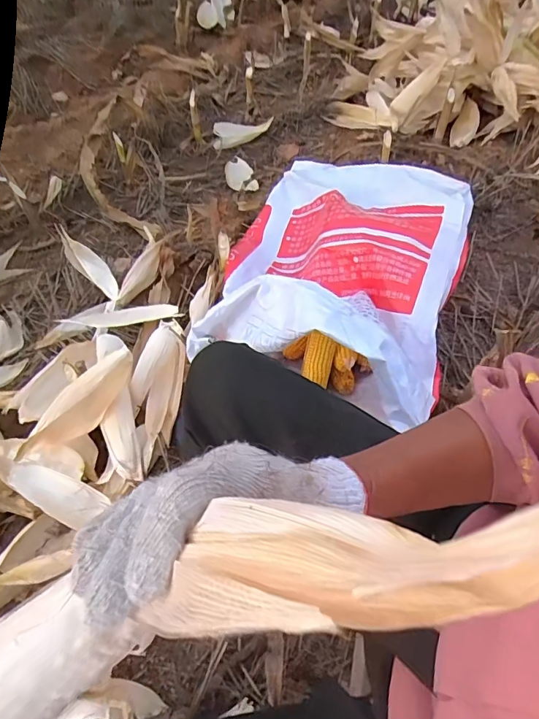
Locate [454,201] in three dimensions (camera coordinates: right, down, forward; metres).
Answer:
(0.410, -0.350, 0.996)

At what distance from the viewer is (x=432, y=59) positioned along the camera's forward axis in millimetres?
1474

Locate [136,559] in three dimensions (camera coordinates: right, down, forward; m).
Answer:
(-0.052, 0.079, 0.177)

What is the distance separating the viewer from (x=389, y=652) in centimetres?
29.6

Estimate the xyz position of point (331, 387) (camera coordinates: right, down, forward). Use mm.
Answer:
(125, 56, 900)

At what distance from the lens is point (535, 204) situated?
1.32 metres

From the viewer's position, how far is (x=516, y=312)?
1.02m

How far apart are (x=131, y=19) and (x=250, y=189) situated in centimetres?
126.7

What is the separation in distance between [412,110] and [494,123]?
27.0 centimetres

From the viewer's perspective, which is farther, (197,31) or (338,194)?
(197,31)

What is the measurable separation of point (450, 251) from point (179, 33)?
193.5 centimetres

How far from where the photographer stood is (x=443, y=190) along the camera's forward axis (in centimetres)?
102.1

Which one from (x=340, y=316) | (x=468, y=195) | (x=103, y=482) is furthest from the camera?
(x=468, y=195)

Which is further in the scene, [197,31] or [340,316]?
[197,31]

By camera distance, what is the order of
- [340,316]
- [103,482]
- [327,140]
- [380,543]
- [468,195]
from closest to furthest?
[380,543]
[340,316]
[103,482]
[468,195]
[327,140]

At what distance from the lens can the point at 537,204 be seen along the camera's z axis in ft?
4.33

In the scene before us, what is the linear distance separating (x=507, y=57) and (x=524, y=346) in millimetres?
1076

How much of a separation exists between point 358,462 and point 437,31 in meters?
1.84

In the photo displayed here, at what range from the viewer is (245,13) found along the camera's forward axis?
230.5cm

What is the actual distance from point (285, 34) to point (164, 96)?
2.591 feet

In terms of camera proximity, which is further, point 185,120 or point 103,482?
point 185,120

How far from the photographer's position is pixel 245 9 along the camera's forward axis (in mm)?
2312

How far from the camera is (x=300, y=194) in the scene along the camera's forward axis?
117.5 cm
